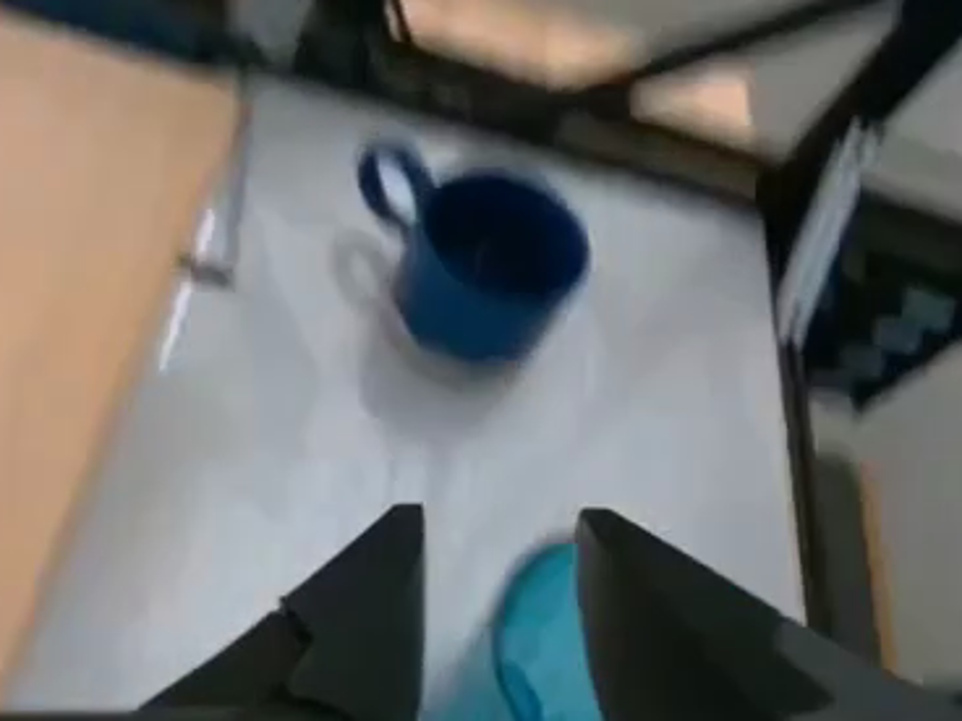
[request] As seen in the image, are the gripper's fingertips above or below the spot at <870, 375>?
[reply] below
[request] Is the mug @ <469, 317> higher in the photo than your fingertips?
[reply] yes
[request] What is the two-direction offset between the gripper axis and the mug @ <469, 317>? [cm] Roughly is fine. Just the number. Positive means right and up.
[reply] [1, -7]
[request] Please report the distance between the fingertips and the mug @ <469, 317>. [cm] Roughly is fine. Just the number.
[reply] 38
